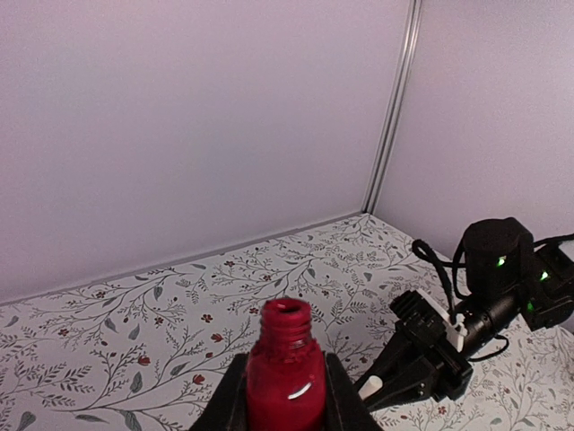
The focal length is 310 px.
[request] i need the depth for the surface at <392, 44>
Tell me briefly.
[reply] 70.9 centimetres.
[request] What depth would a depth sensor at the camera report for the surface at <200, 51>? Tell me briefly.
[reply] It's roughly 41.9 centimetres from the lens.
[request] what is distance between the surface at <200, 51> and the surface at <45, 150>
Tell me briefly.
[reply] About 27.3 centimetres.
[request] Depth of the surface at <45, 150> from the viewer? Tell me briefly.
[reply] Roughly 32.4 centimetres.
